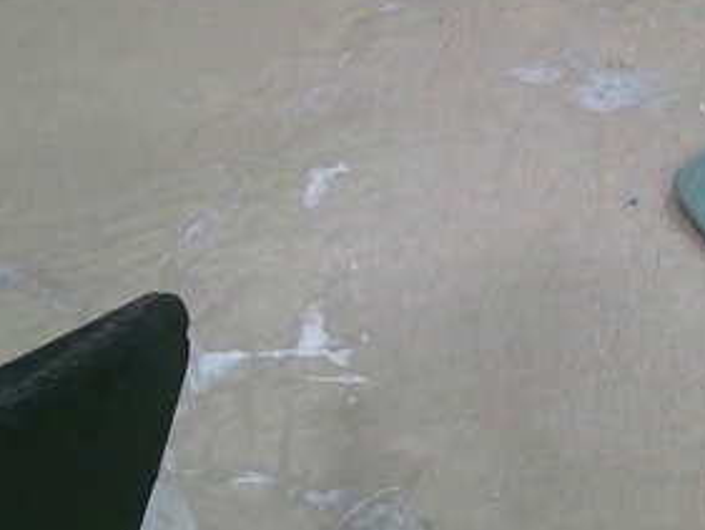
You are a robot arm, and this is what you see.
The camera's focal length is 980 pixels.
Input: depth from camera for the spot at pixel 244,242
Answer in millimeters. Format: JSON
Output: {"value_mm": 237}
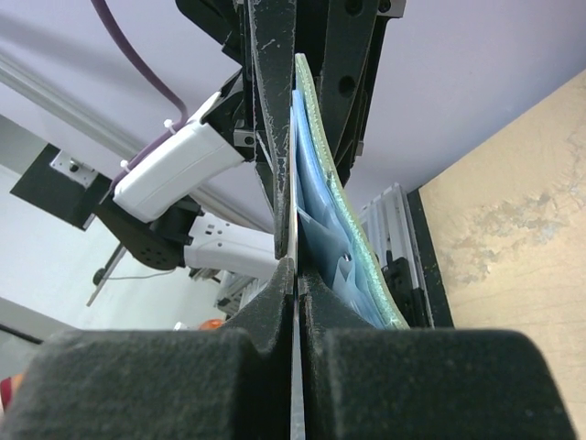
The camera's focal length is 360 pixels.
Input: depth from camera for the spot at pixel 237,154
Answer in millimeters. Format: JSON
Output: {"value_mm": 348}
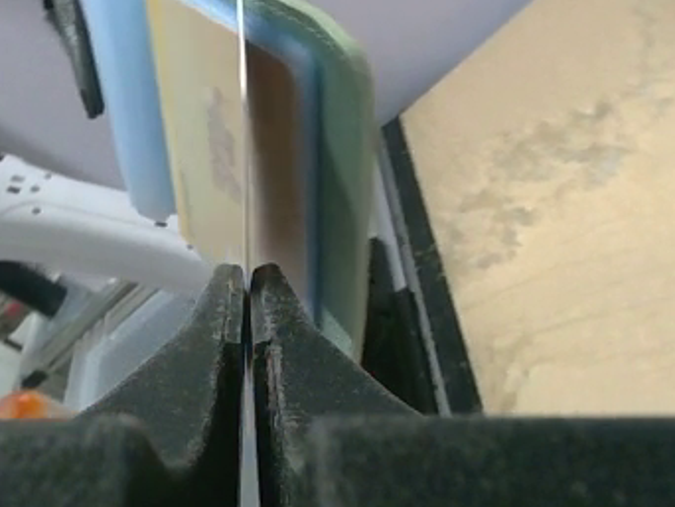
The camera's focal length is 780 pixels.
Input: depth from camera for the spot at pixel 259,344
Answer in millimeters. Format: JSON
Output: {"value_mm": 101}
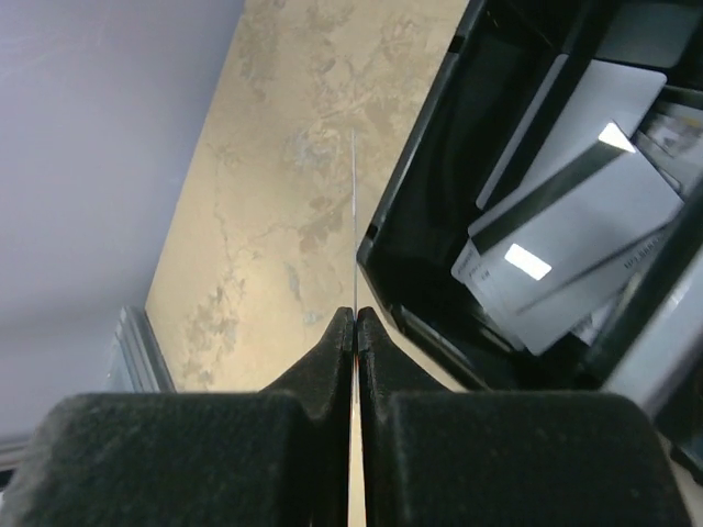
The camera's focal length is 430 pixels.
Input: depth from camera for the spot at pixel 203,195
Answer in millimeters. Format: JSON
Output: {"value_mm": 531}
